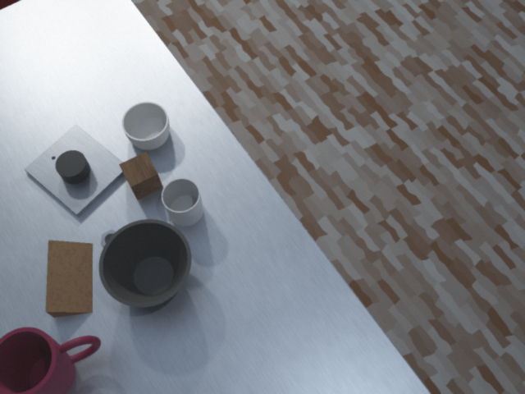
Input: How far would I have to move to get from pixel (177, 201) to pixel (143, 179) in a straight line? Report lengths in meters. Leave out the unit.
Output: 0.059
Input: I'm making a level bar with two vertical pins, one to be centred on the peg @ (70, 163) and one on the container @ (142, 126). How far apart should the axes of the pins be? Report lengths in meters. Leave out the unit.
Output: 0.123
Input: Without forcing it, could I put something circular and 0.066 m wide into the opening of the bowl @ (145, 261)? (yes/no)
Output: Yes.
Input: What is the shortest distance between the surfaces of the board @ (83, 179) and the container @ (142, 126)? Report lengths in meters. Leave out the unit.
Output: 0.031
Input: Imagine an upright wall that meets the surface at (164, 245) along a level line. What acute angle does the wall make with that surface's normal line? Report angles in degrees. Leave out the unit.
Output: 61
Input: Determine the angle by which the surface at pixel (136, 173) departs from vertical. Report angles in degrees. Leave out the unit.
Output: 90
